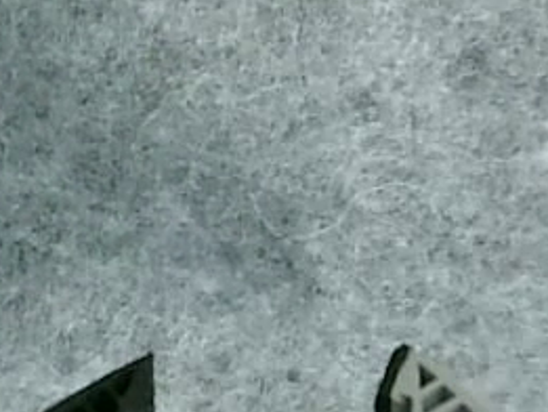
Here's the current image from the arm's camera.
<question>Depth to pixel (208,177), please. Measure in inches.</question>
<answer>5.3 inches</answer>
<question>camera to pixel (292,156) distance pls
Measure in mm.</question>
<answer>135 millimetres</answer>
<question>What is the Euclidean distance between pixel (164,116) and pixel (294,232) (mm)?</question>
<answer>25 millimetres</answer>
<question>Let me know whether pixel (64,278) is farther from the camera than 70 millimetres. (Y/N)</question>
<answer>Y</answer>
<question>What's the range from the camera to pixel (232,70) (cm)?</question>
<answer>13.3 centimetres</answer>
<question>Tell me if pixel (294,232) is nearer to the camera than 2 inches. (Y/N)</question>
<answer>N</answer>
